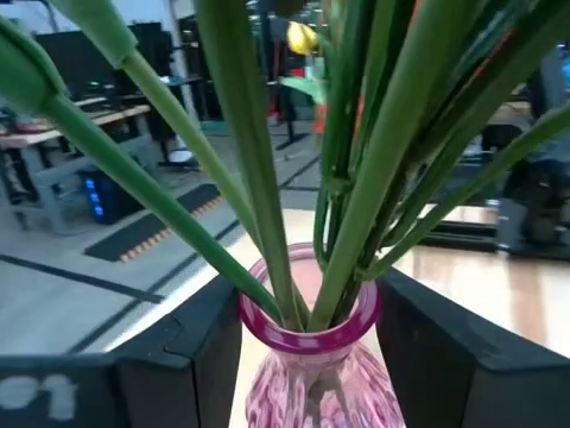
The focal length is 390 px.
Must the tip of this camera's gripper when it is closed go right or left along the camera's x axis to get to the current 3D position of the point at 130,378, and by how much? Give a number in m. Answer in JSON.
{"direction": "left", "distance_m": 0.023}

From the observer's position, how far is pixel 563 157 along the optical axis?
561 mm

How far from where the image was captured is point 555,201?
59.2cm

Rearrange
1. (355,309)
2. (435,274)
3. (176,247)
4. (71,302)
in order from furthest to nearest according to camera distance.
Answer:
(176,247), (71,302), (435,274), (355,309)

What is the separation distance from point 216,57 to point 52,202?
360.2cm

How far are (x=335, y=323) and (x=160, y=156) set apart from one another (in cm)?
463.2

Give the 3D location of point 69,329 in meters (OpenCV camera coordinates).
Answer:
(-1.168, 0.627, 2.036)

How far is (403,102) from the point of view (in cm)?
5.6

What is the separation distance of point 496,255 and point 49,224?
3739 mm

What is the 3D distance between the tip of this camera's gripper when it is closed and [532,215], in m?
0.64

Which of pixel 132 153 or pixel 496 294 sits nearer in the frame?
pixel 496 294

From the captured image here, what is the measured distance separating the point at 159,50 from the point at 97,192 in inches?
90.47

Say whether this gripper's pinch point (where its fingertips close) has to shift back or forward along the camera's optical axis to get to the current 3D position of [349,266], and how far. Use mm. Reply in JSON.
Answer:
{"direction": "back", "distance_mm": 27}

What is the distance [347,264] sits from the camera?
0.08m

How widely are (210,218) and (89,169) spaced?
110.1 cm

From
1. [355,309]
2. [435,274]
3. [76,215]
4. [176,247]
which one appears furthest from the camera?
[76,215]

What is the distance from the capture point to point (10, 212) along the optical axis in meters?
3.87

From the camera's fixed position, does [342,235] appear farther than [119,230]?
No

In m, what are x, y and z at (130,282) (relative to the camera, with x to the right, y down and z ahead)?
(-0.973, 0.429, 2.381)

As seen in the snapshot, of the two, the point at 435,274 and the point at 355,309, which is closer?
the point at 355,309

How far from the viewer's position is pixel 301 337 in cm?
9.5

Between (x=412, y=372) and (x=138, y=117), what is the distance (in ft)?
12.83

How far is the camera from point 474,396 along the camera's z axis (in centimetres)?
6.2

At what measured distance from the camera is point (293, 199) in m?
3.25

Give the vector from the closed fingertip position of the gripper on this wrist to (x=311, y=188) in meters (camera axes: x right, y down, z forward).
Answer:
(0.228, -0.247, 3.333)

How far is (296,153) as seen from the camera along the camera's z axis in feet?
14.87

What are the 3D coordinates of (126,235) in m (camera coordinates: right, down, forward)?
(-1.250, 0.173, 2.995)
